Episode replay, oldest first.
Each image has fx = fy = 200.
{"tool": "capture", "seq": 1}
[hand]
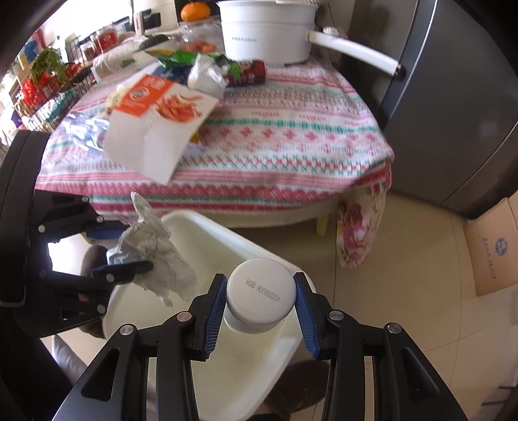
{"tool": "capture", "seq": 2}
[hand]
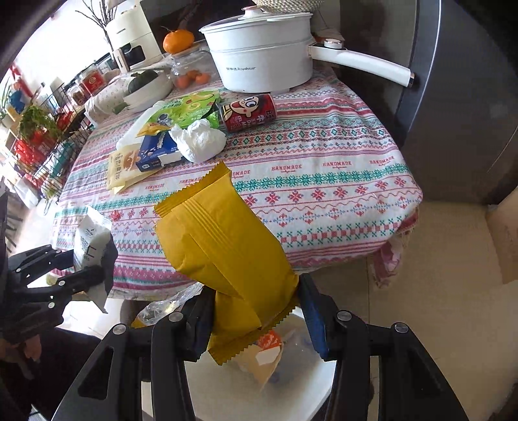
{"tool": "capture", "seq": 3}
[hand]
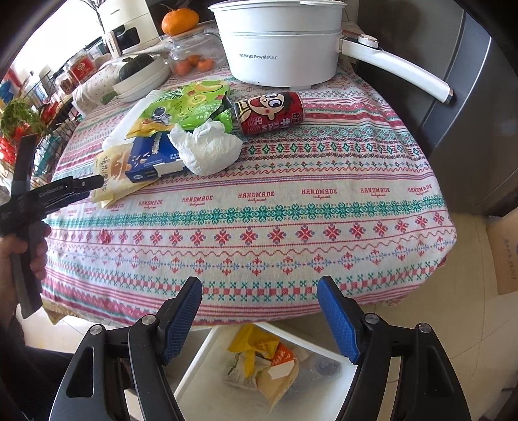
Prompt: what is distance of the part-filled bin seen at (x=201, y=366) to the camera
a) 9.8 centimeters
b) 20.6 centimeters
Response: b

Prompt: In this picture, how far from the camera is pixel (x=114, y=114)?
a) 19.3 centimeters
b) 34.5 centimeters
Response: b

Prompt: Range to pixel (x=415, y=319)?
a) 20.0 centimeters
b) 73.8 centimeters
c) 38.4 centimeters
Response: c

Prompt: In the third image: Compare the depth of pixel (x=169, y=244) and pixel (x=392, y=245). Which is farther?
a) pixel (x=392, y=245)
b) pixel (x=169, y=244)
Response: b

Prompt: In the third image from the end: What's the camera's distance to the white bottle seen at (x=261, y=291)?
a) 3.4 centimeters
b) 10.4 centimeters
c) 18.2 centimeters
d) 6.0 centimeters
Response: b

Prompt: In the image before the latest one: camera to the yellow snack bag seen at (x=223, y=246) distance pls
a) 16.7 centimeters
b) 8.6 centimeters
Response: b

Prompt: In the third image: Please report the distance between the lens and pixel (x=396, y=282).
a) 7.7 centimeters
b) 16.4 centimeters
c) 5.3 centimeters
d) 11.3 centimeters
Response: b

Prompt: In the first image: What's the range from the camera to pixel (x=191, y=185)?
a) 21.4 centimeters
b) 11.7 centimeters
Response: a

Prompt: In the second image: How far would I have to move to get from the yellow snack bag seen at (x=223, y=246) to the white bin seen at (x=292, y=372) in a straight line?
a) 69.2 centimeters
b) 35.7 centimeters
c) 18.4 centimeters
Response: b

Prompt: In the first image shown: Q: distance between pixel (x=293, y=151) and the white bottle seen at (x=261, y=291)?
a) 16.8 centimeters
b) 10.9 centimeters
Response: a

